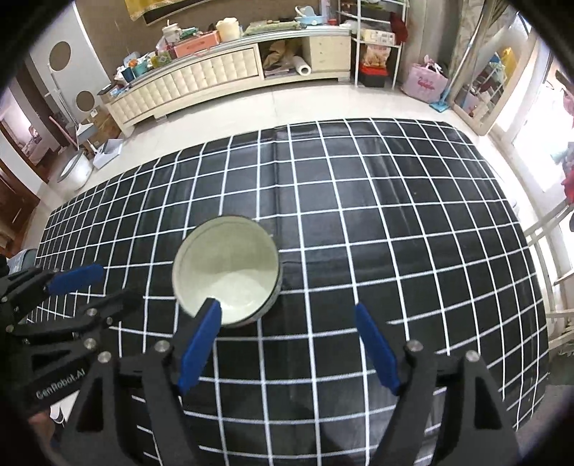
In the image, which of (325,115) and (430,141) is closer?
(430,141)

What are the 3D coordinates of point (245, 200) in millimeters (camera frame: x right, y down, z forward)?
(-56, -57, 284)

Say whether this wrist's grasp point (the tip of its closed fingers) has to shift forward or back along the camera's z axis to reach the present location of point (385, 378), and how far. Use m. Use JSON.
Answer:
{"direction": "back", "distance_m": 0.061}

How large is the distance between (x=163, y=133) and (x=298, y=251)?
1432 millimetres

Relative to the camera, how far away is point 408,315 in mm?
201

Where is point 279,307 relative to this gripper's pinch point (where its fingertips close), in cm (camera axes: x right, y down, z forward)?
(-1.0, 3.0, 9.3)

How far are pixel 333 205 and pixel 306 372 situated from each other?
7.70 inches

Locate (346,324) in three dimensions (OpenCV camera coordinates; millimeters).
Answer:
(60, 83, 207)

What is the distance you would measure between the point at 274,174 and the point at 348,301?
195 mm

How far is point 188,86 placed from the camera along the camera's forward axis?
41.73 inches

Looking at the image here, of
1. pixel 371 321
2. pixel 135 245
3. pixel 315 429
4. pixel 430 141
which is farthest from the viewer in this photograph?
pixel 430 141

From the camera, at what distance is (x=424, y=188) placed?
26.5 centimetres

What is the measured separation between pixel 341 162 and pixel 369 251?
0.14 metres

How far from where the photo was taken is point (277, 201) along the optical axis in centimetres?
27.8

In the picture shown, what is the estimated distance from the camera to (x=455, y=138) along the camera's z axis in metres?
0.31

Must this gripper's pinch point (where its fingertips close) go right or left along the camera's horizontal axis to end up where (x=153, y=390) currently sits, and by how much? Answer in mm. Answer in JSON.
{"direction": "left", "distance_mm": 45}

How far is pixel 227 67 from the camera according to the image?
100.7 centimetres

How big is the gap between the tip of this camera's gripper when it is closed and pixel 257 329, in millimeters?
105

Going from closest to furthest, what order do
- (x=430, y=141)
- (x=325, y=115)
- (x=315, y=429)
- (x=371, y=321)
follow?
1. (x=371, y=321)
2. (x=315, y=429)
3. (x=430, y=141)
4. (x=325, y=115)

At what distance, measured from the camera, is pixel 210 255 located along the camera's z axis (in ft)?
0.73

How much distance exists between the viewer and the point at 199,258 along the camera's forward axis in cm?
21.6

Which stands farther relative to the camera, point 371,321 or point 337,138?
point 337,138

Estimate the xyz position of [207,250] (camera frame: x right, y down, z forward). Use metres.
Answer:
(-0.084, 0.007, 0.219)

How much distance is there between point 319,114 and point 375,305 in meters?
1.13

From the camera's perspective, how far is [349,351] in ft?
0.64

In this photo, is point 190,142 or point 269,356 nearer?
point 269,356

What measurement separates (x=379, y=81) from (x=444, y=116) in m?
0.51
